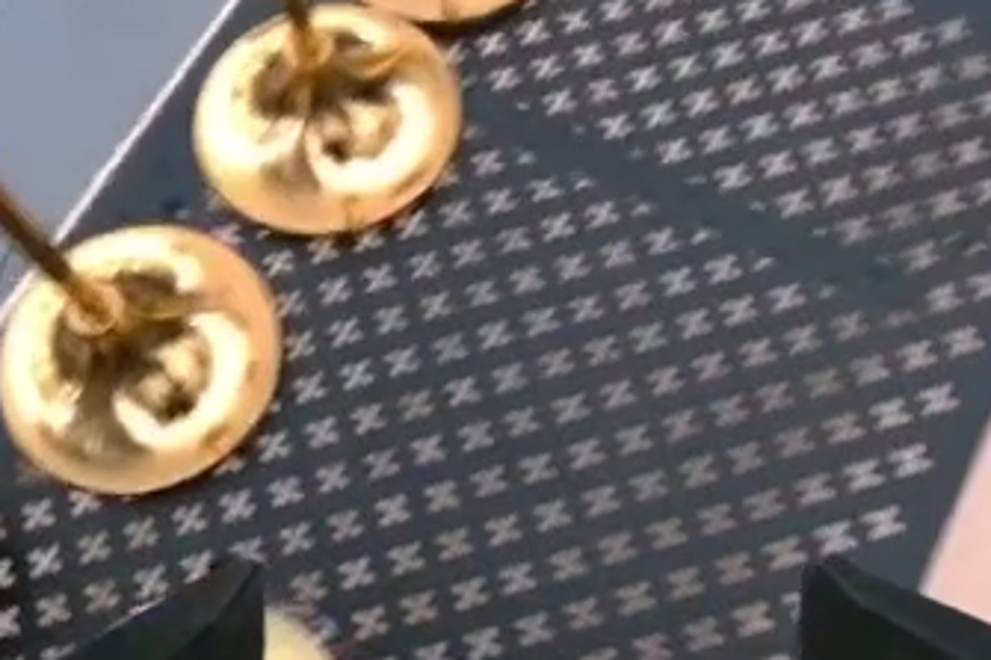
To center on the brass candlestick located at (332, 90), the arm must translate left.
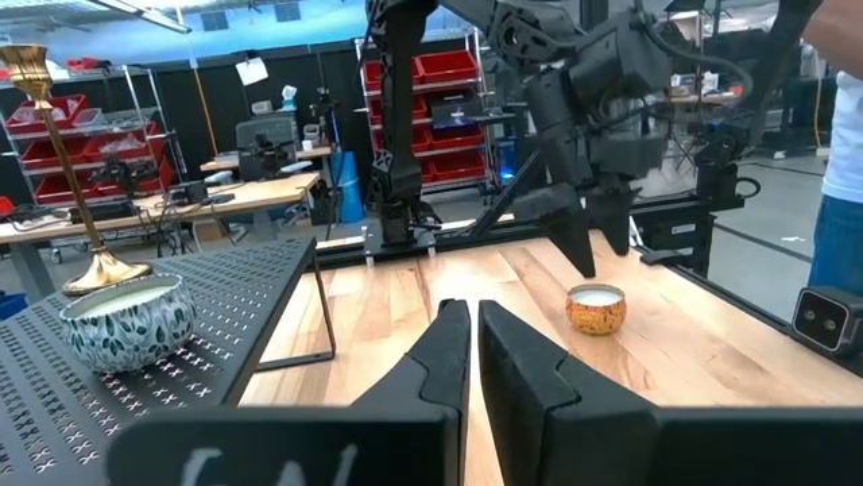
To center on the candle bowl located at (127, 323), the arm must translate left.
